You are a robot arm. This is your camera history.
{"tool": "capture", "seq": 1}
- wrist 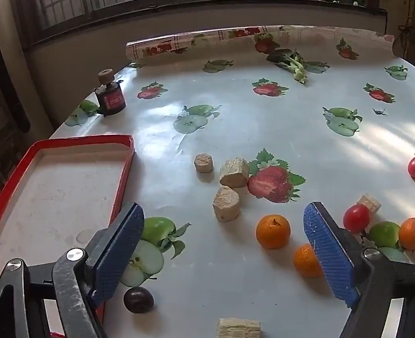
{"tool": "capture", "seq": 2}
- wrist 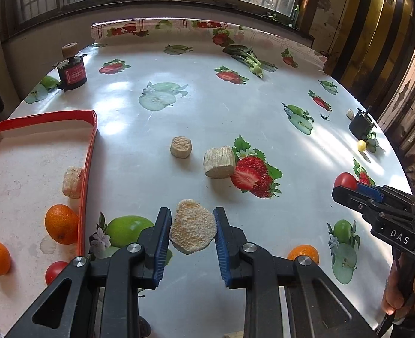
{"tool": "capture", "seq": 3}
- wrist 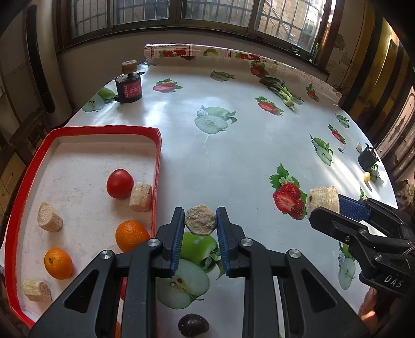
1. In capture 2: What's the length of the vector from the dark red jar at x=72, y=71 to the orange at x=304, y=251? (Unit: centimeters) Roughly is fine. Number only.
45
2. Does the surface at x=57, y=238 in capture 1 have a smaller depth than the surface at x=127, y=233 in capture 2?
nope
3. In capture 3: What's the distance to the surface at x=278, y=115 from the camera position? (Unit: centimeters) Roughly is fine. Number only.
35
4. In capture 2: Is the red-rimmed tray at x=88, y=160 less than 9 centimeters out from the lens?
nope
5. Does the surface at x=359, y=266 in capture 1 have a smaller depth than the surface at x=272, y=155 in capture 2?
yep
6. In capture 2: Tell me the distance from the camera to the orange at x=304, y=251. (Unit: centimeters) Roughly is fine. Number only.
15
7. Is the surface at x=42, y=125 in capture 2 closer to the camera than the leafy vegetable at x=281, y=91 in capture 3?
yep
